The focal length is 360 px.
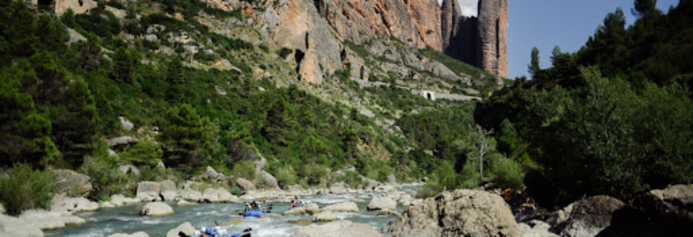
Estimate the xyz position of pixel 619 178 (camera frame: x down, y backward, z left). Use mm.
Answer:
(2920, -17469, -13380)

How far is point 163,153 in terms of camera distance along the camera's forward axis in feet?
126

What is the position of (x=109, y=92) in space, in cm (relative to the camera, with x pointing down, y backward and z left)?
(-293, -3956, 2629)

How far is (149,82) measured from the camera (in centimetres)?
4950

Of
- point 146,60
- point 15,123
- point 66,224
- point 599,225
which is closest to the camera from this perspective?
point 599,225

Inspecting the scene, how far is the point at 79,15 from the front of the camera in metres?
58.6

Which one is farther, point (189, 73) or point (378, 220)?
point (189, 73)

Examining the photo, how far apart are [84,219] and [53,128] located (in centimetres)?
1287

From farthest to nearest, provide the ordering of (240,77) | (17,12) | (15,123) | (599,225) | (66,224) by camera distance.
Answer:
(240,77), (17,12), (15,123), (66,224), (599,225)

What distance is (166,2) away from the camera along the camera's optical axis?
257 feet

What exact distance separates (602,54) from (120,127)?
55.0 meters

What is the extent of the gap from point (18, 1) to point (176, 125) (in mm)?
19783

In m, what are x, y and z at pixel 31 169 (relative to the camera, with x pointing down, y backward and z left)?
(2.83, -19.89, 17.62)

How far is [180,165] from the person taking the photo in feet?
122

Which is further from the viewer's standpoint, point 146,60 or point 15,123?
point 146,60

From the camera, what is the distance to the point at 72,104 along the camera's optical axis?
93.2ft

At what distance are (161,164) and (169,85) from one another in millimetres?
19171

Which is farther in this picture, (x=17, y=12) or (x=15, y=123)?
(x=17, y=12)

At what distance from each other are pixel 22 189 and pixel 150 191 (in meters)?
13.6

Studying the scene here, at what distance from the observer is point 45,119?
2381 cm

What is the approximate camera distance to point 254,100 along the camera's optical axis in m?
64.0

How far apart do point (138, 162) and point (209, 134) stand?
10.6 m

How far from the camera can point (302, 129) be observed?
63.4 metres
